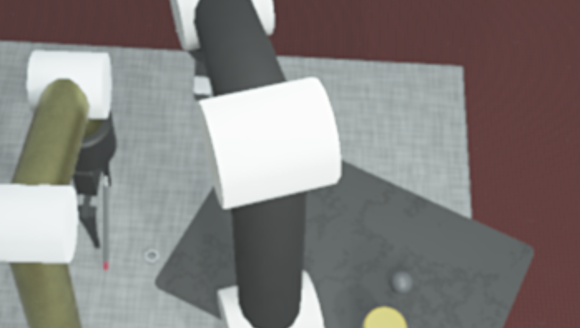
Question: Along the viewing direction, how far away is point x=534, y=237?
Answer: 2.52 metres

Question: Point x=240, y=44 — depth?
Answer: 1.08 metres

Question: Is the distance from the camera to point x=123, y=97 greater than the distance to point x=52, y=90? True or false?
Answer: True

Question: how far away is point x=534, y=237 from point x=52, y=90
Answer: 1.74 metres

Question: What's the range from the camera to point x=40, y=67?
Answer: 1.05 metres

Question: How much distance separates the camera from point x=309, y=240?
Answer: 1.49 metres

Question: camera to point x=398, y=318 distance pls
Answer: 1.31 metres

